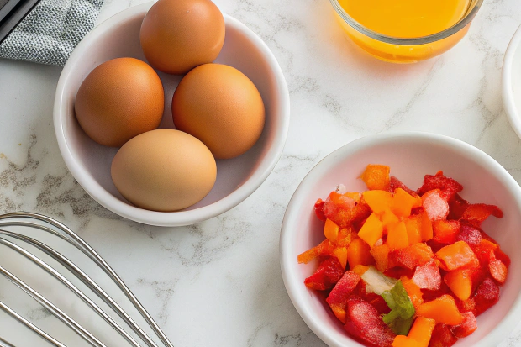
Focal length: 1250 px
Query: For my lab report, what is the width of the bowl of brown egg located at (171, 111) in centimetres?
Result: 11.8
